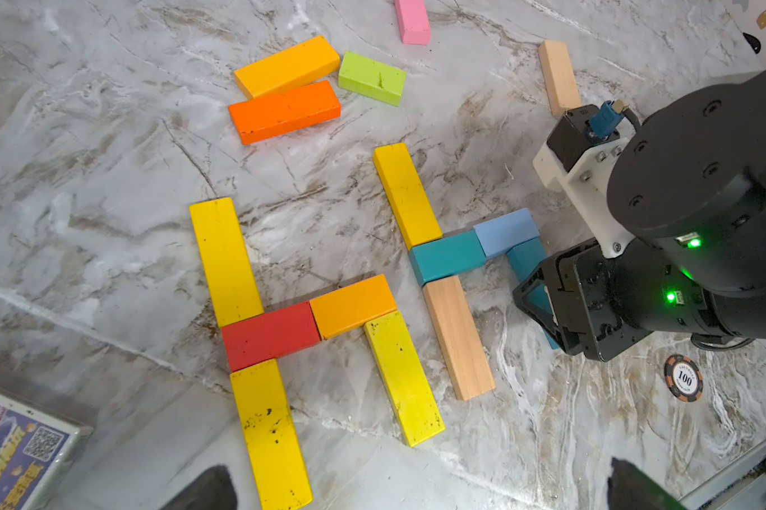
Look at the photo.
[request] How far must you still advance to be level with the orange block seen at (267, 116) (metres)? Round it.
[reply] Looks like 0.27 metres.
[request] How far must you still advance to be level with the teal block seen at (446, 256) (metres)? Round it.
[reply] Looks like 0.22 metres.
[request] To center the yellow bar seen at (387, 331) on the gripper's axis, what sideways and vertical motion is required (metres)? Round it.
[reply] The gripper should go 0.02 metres left and 0.08 metres down.
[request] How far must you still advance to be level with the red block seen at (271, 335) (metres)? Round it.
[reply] Looks like 0.15 metres.
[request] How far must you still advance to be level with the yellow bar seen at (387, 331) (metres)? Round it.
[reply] Looks like 0.17 metres.
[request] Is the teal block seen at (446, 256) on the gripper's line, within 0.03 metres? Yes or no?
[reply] No.
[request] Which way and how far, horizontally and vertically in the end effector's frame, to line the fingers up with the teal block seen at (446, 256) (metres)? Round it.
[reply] Shift 0.02 metres right and 0.05 metres down.
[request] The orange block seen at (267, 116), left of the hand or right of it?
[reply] The answer is left.
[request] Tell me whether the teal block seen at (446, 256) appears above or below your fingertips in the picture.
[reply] In the picture, the teal block seen at (446, 256) is above the fingertips.
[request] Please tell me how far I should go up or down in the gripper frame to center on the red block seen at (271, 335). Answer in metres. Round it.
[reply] In the gripper frame, the vertical correction needed to align with the red block seen at (271, 335) is 0.07 metres down.
